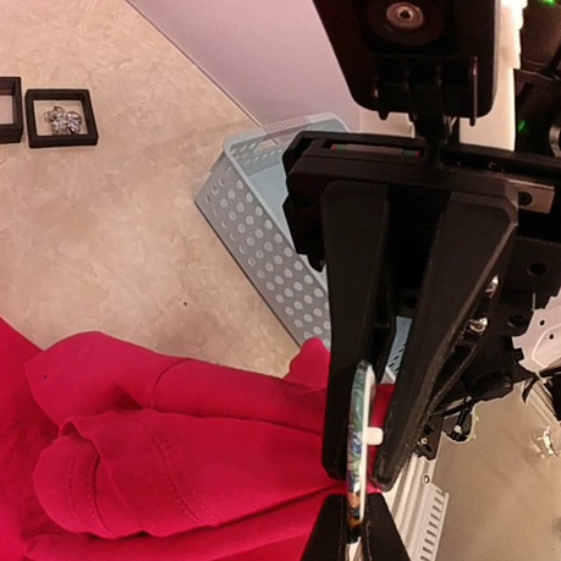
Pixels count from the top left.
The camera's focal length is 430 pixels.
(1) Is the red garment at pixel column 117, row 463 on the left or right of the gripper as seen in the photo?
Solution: left
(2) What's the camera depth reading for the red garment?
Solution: 113 millimeters.
